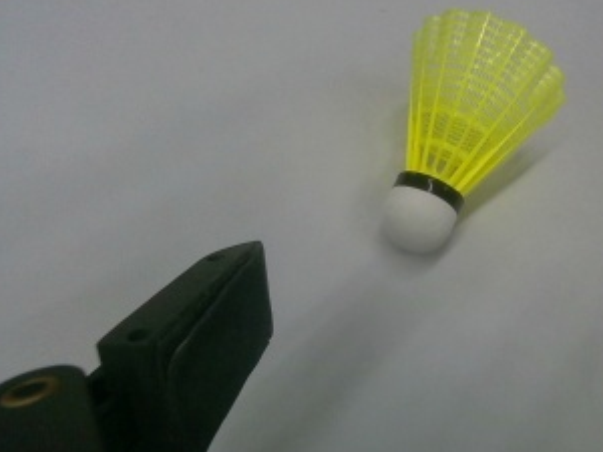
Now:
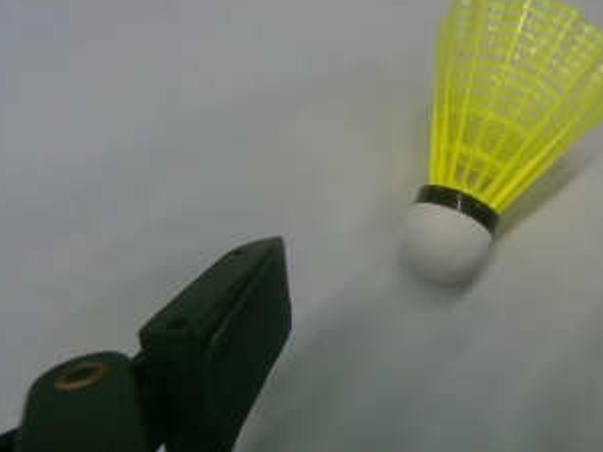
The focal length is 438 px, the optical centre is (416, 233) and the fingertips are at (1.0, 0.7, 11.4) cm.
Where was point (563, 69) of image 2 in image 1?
[514, 77]
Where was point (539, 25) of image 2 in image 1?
[494, 40]
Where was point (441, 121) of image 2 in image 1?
[415, 118]
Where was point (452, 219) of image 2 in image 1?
[424, 199]
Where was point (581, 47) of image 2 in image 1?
[529, 59]
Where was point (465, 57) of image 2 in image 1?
[435, 65]
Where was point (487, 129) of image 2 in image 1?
[453, 125]
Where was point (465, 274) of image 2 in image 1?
[435, 245]
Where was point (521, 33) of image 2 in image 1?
[480, 47]
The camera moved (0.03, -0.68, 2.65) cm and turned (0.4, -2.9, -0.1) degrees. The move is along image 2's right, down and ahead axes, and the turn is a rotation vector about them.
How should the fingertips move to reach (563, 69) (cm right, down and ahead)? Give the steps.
In image 1: (514, 77)
Lens distortion: small
Corrected for the turn = (514, 77) rotated by (-0.4, 2.9, 0.1) degrees = (538, 79)
Parallax in x = 538 - 563 = -25 px
Pixels from centre = 538 - 416 = 122 px
Depth = (focal length * move right - pixels from centre * move ahead) / parallax = (438 * 0.03 - 122 * 2.65) / (-25) = (13.14 - 323.3) / (-25) = -310.16 / (-25) = 12.4 cm
Right of the camera = (x - centre x) * depth / focal length = (563 - 416) * 12.4 / 438 = 4.2 cm
Down from the camera = (y - centre y) * depth / focal length = (69 - 233) * 12.4 / 438 = -4.6 cm
From the fingertips = (right, down, depth) - fingertips = (4.2, -4.6, 12.4) - (1.0, 0.7, 11.4) = (3.2, -5.3, 1.0) cm
Between the fingers? no
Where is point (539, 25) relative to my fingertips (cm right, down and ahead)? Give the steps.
In image 1: (494, 40)
Lens distortion: small
Corrected for the turn = (494, 40) rotated by (-0.4, 2.9, 0.1) degrees = (517, 42)
Parallax in x = 517 - 539 = -22 px
Pixels from centre = 517 - 416 = 101 px
Depth = (focal length * move right - pixels from centre * move ahead) / parallax = (438 * 0.03 - 101 * 2.65) / (-22) = (13.14 - 267.65) / (-22) = -254.51 / (-22) = 11.6 cm
Right of the camera = (x - centre x) * depth / focal length = (539 - 416) * 11.6 / 438 = 3.3 cm
Down from the camera = (y - centre y) * depth / focal length = (25 - 233) * 11.6 / 438 = -5.5 cm
From the fingertips = (right, down, depth) - fingertips = (3.3, -5.5, 11.6) - (1.0, 0.7, 11.4) = (2.3, -6.2, 0.2) cm
Between the fingers? no
